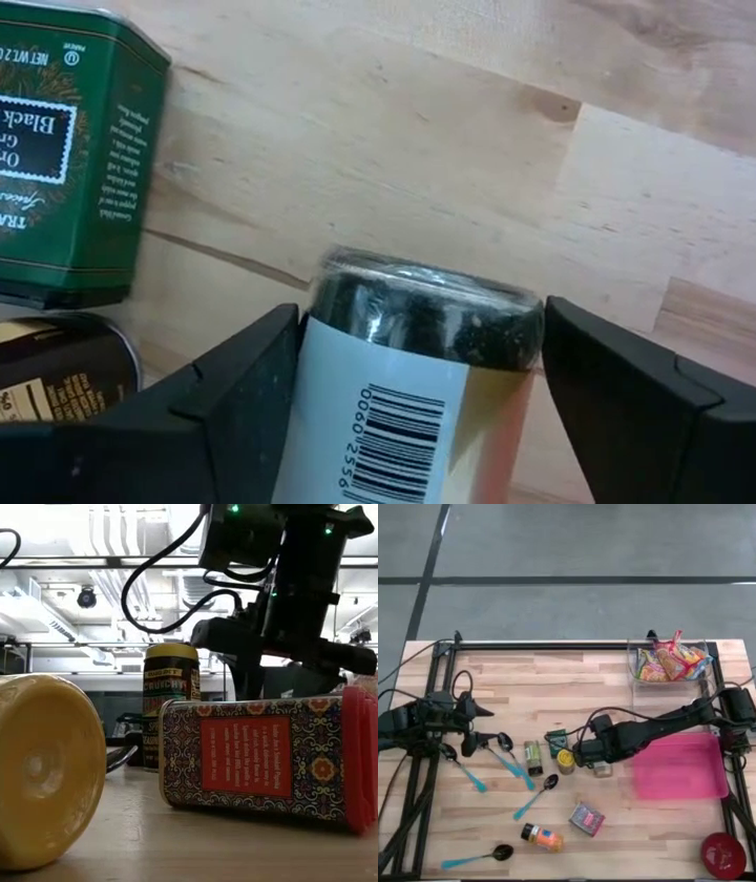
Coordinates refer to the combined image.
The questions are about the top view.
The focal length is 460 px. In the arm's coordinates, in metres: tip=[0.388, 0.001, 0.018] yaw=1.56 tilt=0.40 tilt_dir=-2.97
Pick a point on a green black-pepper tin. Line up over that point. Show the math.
Green black-pepper tin: pixel (38, 156)
Spot straight below the gripper: (428, 328)
Error right in the picture: about -0.099 m
Error up in the picture: about 0.042 m
Picture right, in the arm's axes = (cos(yaw), sin(yaw)) = (cos(1.56), sin(1.56)) = (0.011, 1.000)
Picture up, in the arm's axes = (-sin(yaw), cos(yaw)) = (-1.000, 0.011)
Move = error right * picture right + error up * picture up = -0.099 * (0.011, 1.000) + 0.042 * (-1.000, 0.011) = (-0.043, -0.099) m
Goal = tip + move = (0.388, 0.001) + (-0.043, -0.099) = (0.345, -0.098) m
Length of the move = sqrt((-0.043)^2 + (-0.099)^2) = 0.108 m
Lined up before moving (within 0.02 m)? 0.108 >= 0.02, so no
